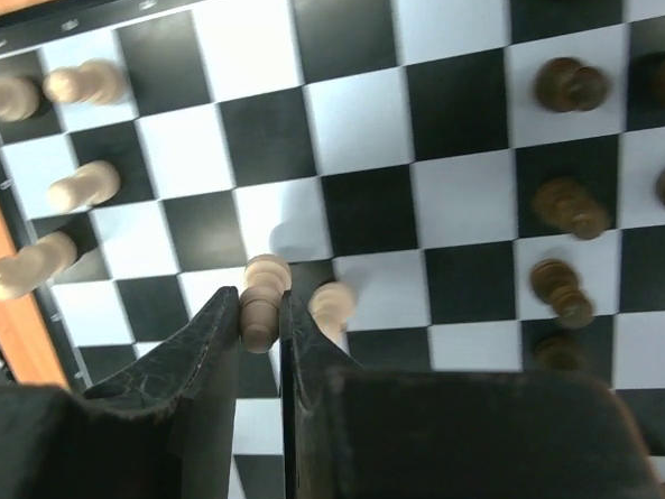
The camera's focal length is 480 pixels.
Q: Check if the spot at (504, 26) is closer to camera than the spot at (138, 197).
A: Yes.
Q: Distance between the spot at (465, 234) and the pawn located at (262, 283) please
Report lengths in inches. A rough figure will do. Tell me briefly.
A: Around 3 inches.
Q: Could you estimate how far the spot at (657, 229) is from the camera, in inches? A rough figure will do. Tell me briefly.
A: Somewhere near 7 inches.
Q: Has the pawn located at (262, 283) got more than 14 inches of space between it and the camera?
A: No.
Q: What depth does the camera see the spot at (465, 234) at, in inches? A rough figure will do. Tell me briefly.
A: Somewhere near 7 inches.
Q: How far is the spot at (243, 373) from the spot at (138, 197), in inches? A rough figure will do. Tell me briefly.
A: roughly 3 inches
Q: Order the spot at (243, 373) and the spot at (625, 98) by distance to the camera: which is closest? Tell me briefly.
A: The spot at (625, 98) is closest.
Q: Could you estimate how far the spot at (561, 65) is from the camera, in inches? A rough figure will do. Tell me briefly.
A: The camera is 6 inches from the spot at (561, 65).
